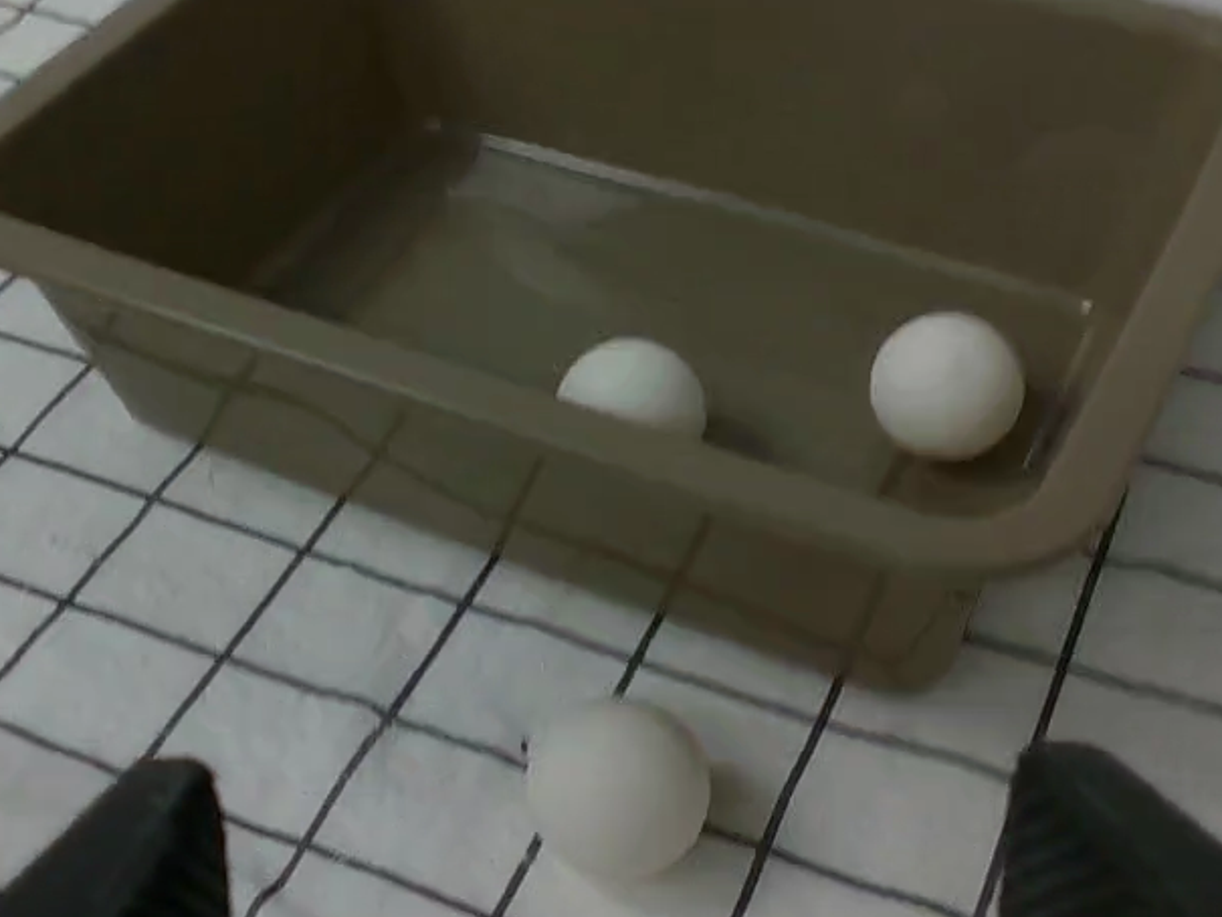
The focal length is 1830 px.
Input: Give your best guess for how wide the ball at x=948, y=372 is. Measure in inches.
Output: Approximately 1.5in.
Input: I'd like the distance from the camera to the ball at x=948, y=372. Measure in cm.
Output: The depth is 47.1cm.
